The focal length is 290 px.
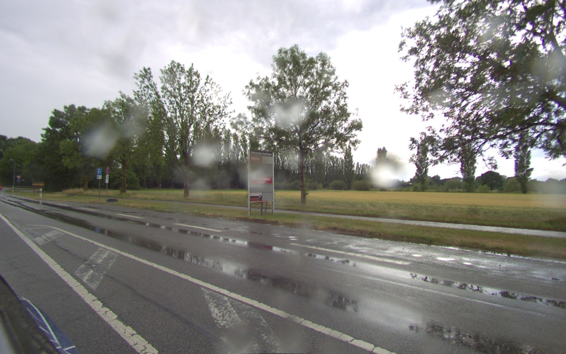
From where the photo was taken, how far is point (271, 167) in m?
15.8

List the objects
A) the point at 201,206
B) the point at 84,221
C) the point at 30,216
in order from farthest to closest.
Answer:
the point at 201,206
the point at 30,216
the point at 84,221

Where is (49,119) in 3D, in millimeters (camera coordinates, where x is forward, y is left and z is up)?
(45451, 35455, 8453)

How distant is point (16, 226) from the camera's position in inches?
405

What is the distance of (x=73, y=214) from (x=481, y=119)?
19.6m

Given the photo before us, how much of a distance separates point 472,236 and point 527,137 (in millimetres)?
7702

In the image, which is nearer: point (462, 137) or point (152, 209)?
point (462, 137)

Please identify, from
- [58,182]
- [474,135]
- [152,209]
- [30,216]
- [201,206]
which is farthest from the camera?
[58,182]

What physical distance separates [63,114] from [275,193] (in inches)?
1873

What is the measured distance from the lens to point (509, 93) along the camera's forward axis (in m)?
10.5

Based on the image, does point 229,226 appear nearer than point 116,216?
Yes

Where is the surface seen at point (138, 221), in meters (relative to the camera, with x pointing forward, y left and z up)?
(12.44, 5.92, -1.88)

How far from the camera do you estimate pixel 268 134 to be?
75.7 ft

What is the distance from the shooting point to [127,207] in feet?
71.9

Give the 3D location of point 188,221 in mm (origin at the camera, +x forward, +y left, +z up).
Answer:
(13149, 4029, -1974)

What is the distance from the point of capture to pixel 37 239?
766cm

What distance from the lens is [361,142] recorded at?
758 inches

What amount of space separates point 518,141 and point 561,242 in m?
7.34

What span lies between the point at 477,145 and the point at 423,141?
92.3 inches

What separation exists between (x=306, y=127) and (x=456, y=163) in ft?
31.1

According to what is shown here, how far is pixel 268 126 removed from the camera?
2135 cm

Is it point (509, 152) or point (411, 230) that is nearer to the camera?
point (411, 230)

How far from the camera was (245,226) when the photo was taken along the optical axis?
11.6m
